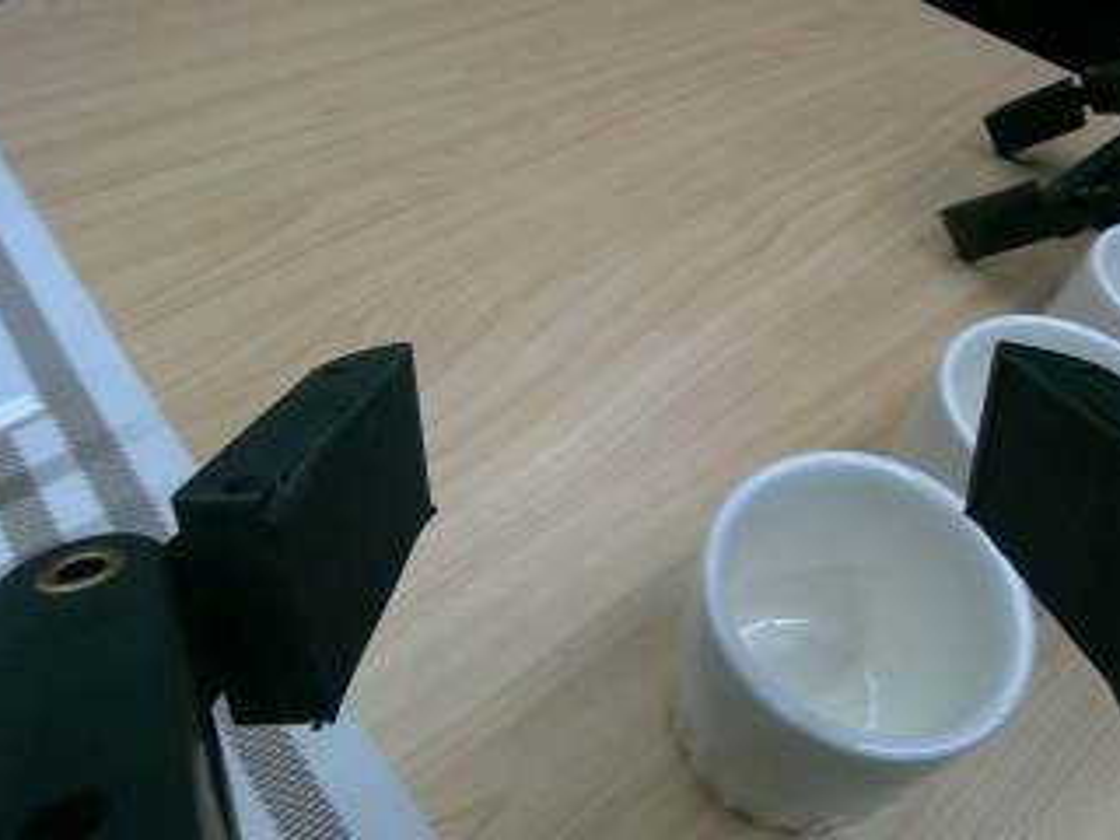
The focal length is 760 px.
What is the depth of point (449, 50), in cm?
39.7
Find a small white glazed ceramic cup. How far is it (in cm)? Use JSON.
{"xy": [862, 628], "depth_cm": 19.5}
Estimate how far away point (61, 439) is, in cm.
22.8
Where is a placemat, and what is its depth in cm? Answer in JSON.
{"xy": [75, 481], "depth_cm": 22.0}
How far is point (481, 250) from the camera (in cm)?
30.0
